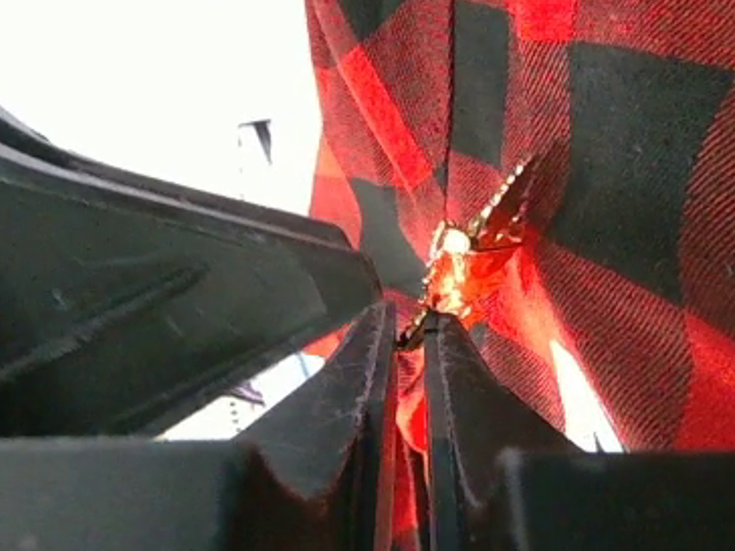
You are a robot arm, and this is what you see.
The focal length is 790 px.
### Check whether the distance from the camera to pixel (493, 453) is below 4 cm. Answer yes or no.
no

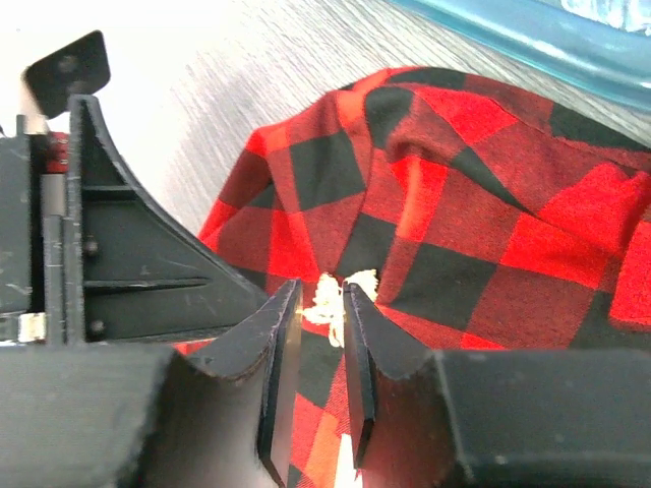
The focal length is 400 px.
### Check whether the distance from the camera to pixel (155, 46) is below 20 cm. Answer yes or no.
no

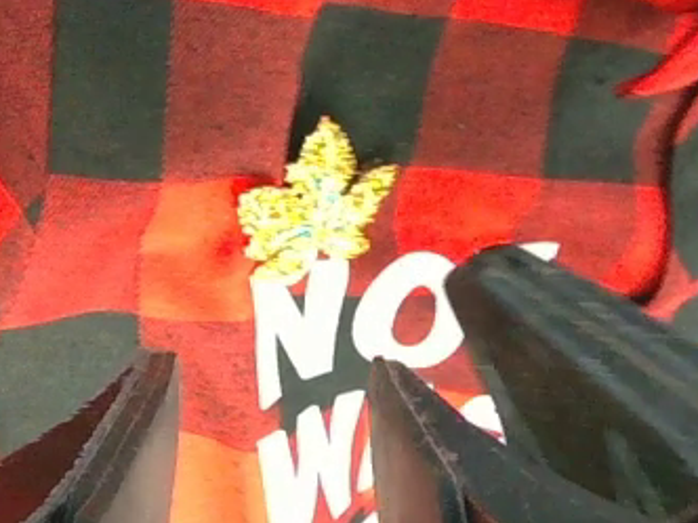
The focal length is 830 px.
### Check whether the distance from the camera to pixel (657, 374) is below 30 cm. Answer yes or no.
yes

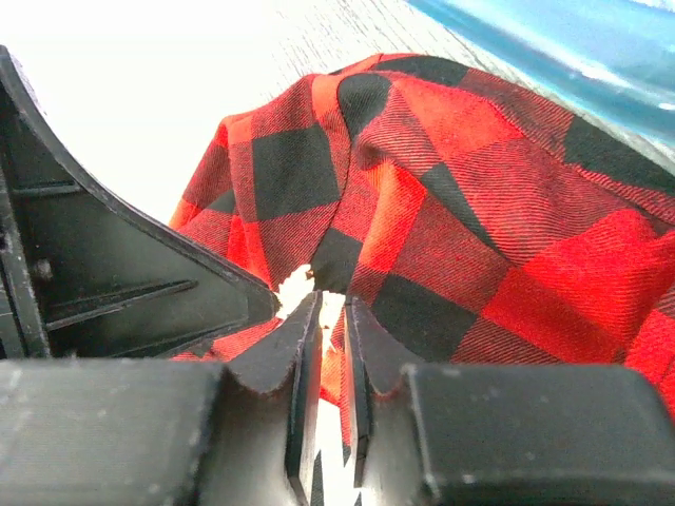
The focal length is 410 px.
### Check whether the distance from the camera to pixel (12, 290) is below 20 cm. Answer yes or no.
yes

